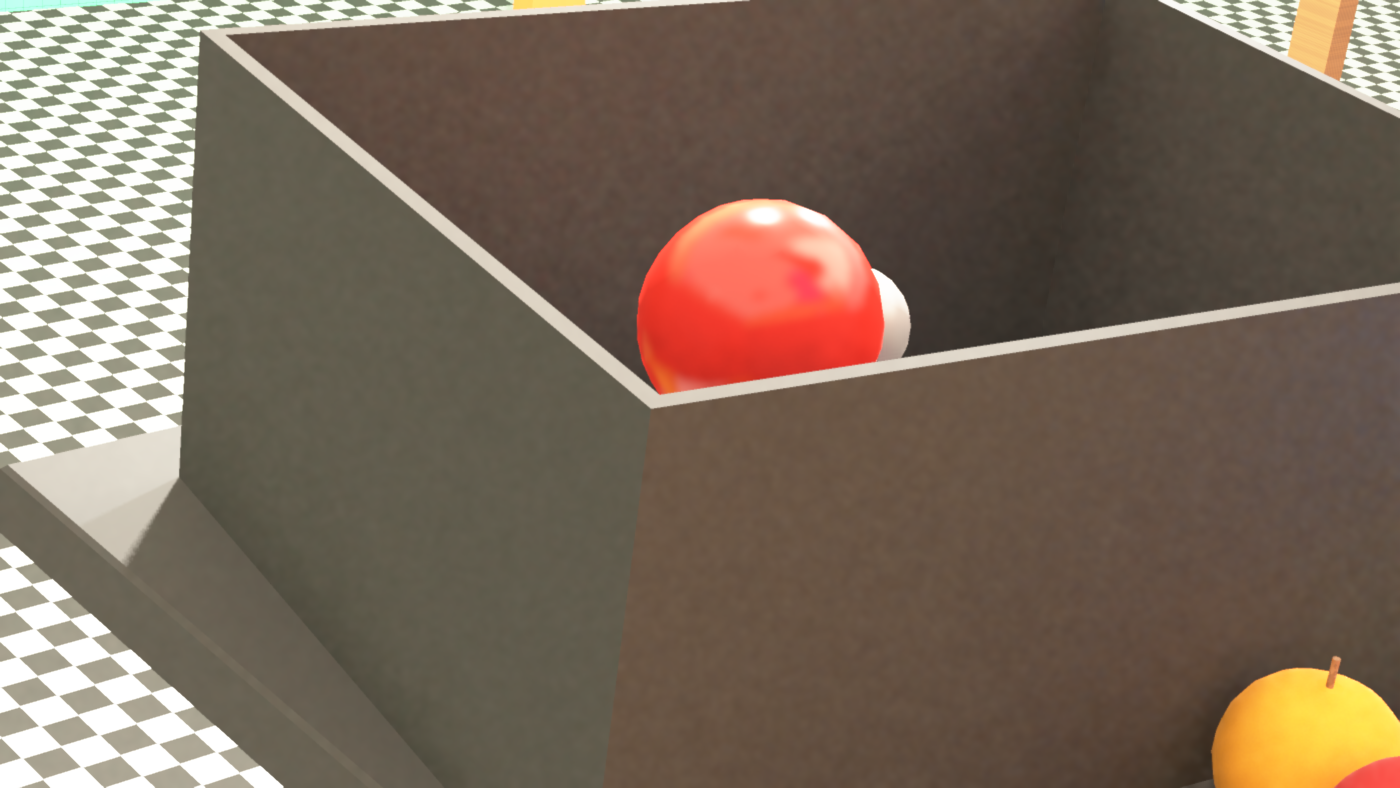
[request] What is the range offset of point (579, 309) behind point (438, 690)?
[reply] 22.1 cm.
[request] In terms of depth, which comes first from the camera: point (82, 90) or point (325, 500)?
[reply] Point (325, 500).
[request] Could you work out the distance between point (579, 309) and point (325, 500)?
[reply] 19.4 cm.
